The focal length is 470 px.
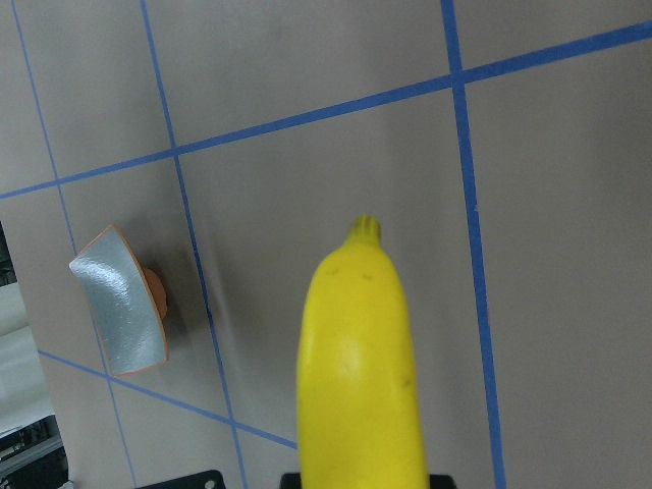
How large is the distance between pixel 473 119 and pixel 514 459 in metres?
0.295

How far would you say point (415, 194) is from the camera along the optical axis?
1.356 ft

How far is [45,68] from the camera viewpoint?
0.807 m

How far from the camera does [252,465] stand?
0.684 m

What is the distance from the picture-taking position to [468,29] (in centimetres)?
35.3

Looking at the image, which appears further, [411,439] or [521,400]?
[521,400]

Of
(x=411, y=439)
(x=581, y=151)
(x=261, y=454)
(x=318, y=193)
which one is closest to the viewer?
(x=411, y=439)

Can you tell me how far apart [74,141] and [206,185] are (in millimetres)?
355

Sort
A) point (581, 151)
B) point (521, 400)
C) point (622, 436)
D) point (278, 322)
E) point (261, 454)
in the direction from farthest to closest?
point (261, 454), point (278, 322), point (521, 400), point (622, 436), point (581, 151)

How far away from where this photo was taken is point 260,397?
0.633m

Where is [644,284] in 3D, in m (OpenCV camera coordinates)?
(0.217, 0.028, 0.319)

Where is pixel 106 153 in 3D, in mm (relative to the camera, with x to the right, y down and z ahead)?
(-347, -142, 741)

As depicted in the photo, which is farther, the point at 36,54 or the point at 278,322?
the point at 36,54

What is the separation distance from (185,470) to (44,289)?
0.551m

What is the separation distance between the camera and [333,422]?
0.129 metres

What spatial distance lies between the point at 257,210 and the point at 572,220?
334mm

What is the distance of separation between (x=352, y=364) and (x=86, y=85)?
2.512ft

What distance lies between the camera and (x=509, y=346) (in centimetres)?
39.1

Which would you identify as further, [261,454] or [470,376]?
[261,454]

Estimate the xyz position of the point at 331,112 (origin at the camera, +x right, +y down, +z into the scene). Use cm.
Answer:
(0.5, -12.5, 45.0)

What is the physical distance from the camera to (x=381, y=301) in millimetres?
143

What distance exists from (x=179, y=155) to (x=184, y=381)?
0.365 metres

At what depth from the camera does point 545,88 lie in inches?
12.96
